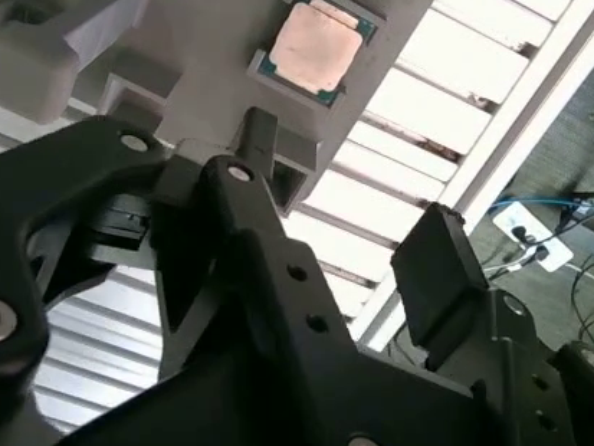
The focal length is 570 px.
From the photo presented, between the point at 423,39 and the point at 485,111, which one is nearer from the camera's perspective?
the point at 423,39

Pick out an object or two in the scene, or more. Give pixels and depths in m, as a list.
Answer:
- cpu (317,46): 0.315 m

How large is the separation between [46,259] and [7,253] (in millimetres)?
16

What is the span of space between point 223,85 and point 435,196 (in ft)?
0.525

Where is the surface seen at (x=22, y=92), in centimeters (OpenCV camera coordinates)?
(-10.0, -4.7, 20.7)

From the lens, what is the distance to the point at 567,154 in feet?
4.138

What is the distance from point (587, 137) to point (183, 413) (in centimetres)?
135.6

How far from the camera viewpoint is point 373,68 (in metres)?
0.335

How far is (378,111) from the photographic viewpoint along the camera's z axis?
1.169 feet

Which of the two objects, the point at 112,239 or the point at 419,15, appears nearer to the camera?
the point at 112,239

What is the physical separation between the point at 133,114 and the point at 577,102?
1.119m

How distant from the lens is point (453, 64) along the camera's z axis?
338mm

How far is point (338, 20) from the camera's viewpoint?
0.309 meters

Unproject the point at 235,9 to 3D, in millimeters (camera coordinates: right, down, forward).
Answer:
(-35, -121, 321)

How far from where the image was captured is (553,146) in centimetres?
125.2

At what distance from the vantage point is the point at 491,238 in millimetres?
1392

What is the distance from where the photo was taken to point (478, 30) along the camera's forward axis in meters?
0.328

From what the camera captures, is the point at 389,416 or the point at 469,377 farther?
the point at 469,377
